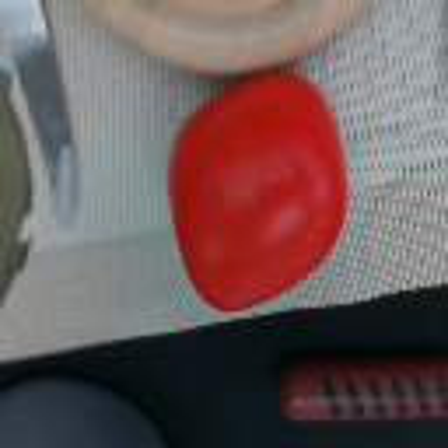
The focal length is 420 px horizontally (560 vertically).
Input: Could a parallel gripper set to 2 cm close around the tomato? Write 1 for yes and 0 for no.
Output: 0
